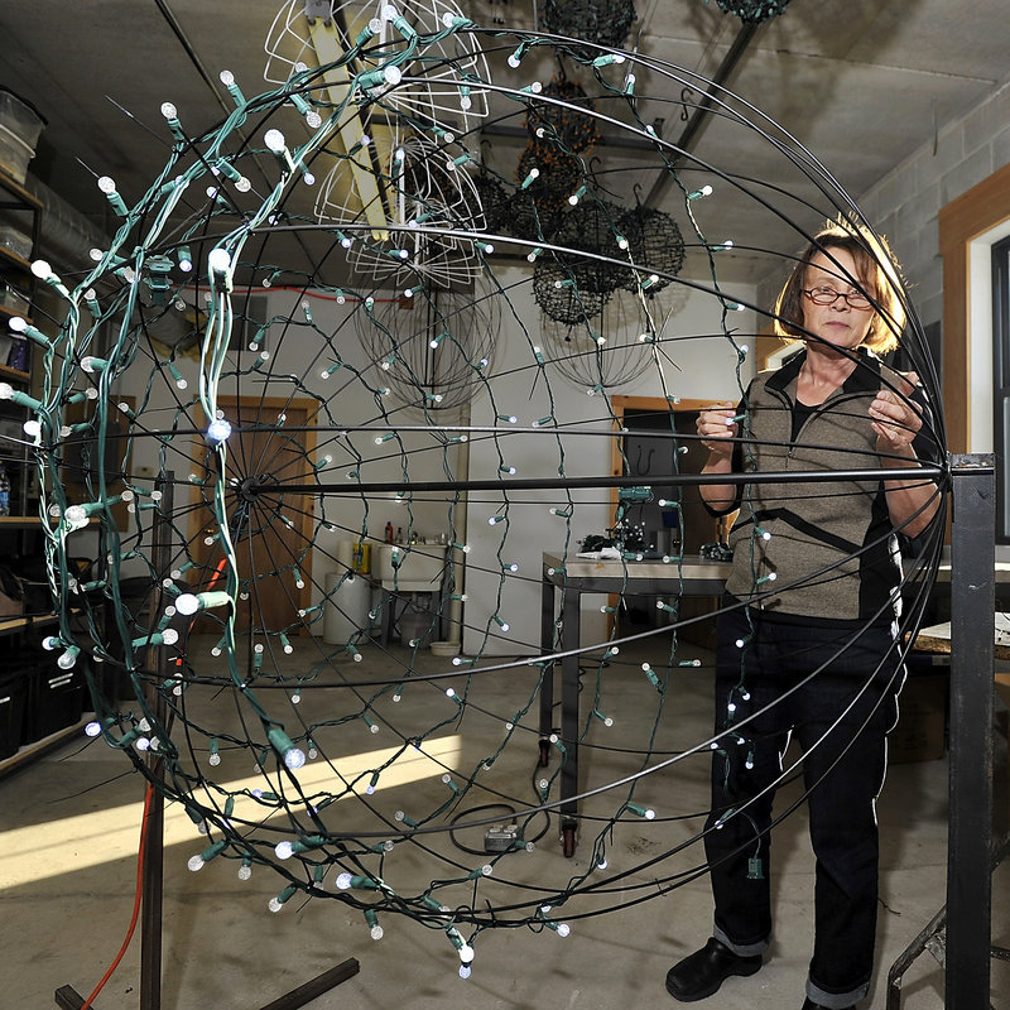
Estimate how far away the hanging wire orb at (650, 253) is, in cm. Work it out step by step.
Endpoints: (652, 208), (652, 295)
Physical span ≈ 37.6 cm
Span in the image = 295 − 208 = 87 px
Focal length ≈ 780 px
Depth = focal length × physical span ÷ span in the image = 780 × 37.6 ÷ 87 = 337.1 cm
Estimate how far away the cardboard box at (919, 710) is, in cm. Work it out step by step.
Endpoints: (924, 668), (918, 763)
Physical span ≈ 36.0 cm
Span in the image = √((924 − 918)² + (763 − 668)²) = 95 px
Depth = focal length × physical span ÷ span in the image = 780 × 36.0 ÷ 95 = 295.6 cm
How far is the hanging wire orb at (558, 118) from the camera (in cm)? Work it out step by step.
Endpoints: (565, 77), (565, 151)
Physical span ≈ 24.7 cm
Span in the image = 151 − 77 = 74 px
Depth = focal length × physical span ÷ span in the image = 780 × 24.7 ÷ 74 = 260.4 cm
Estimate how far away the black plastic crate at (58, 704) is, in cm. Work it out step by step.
Endpoints: (48, 654), (42, 739)
Physical span ≈ 31.8 cm
Span in the image = √((48 − 42)² + (739 − 654)²) = 85 px
Depth = focal length × physical span ÷ span in the image = 780 × 31.8 ÷ 85 = 291.8 cm
